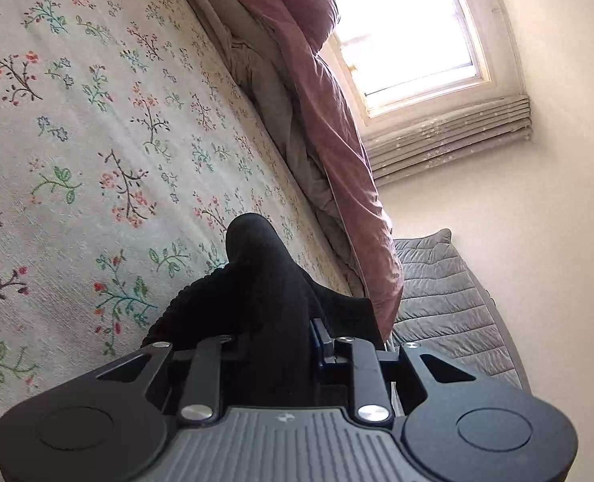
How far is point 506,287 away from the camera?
1.429 meters

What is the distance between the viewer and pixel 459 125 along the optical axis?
2257 mm

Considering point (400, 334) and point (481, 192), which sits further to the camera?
point (481, 192)

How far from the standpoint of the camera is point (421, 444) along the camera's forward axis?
0.048 meters

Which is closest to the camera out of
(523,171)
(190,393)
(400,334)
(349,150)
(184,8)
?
(190,393)

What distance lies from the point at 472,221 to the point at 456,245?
0.281 metres

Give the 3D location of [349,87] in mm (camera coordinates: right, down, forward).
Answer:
(452, -1313, 2302)

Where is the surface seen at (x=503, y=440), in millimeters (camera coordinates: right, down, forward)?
(46, 43, 43)

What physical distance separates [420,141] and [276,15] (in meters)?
2.213

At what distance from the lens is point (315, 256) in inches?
25.99

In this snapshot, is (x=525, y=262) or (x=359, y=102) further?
(x=359, y=102)

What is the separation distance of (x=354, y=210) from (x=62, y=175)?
2.423 feet

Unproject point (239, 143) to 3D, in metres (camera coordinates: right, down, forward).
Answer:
(-0.086, -0.149, 0.434)

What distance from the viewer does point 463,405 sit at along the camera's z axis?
0.188 ft

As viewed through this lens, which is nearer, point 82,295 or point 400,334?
point 82,295

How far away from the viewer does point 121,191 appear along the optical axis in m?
0.172

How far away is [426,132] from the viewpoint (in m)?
2.326

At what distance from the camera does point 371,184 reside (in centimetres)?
86.2

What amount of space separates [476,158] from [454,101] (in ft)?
1.922

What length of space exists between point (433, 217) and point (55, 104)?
2.371 metres

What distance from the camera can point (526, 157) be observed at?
2.146 m

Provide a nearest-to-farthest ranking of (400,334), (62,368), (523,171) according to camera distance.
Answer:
(62,368) → (400,334) → (523,171)

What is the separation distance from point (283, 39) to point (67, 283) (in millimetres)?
619
